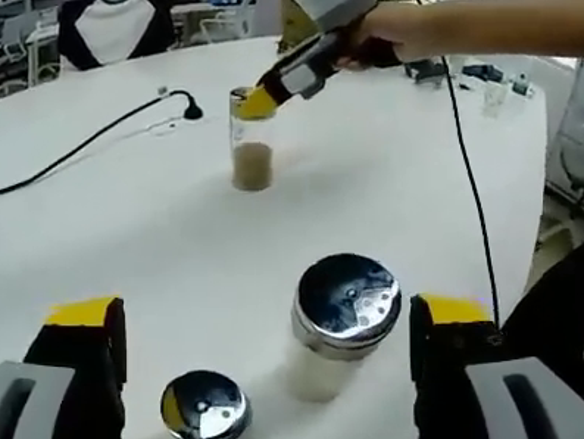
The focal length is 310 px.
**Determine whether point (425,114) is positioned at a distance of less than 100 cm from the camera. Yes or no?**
yes

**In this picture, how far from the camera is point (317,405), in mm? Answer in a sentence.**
Relative to the camera, point (317,405) sits at a depth of 207 mm.

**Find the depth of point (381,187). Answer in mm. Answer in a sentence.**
Point (381,187) appears at a camera distance of 419 mm.

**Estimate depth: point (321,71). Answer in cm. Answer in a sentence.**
Looking through the camera, point (321,71) is about 25.8 cm away.

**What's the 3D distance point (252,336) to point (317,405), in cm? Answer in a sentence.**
The real-world distance between point (252,336) and point (317,405) is approximately 8.0 cm.

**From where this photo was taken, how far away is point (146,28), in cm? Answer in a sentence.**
From the lens, point (146,28) is about 86.8 cm away.

